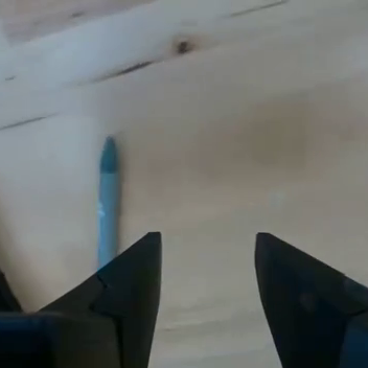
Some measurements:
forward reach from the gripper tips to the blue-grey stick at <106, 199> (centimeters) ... 4.6
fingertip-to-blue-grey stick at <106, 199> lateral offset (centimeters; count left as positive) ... +4.5
